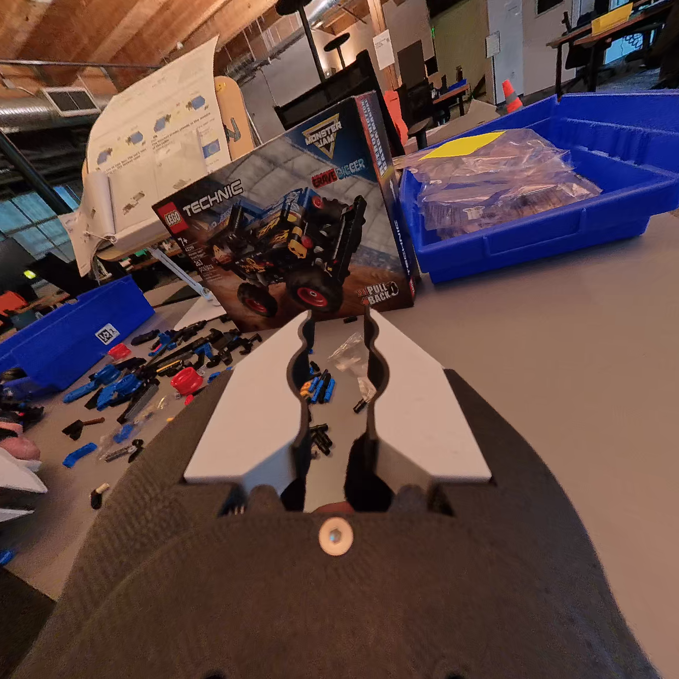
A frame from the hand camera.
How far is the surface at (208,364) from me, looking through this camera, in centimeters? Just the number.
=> 38
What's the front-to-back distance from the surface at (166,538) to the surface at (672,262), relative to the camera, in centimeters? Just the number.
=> 17
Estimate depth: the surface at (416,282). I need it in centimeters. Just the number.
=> 33
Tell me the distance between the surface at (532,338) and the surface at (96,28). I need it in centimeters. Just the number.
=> 644
